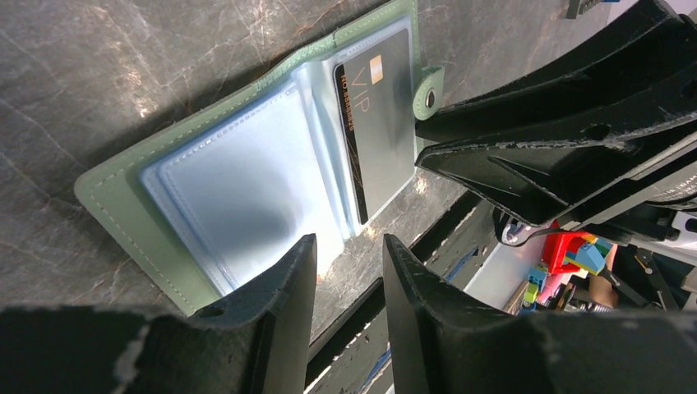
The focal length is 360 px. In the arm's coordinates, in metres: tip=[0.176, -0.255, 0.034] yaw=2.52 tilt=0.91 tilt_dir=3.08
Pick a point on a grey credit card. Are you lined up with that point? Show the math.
Grey credit card: at (373, 75)
Going straight down, the gripper lands at: (315, 225)
Gap right in the image ≈ 0.035 m
Gap up in the image ≈ 0.062 m
Image right, in the arm's axes = (cos(yaw), sin(yaw)) = (cos(2.52), sin(2.52)) = (-0.813, 0.582)
Image up, in the arm's axes = (-sin(yaw), cos(yaw)) = (-0.582, -0.813)
Move = gap right · image right + gap up · image up = 0.035 · (-0.813, 0.582) + 0.062 · (-0.582, -0.813) = (-0.065, -0.030) m
Goal = tip + move = (0.176, -0.255) + (-0.065, -0.030) = (0.111, -0.285) m
Length of the move = √((-0.065)² + (-0.030)²) = 0.072 m
Lined up (within 0.02 m)? 0.072 ≥ 0.02, so no
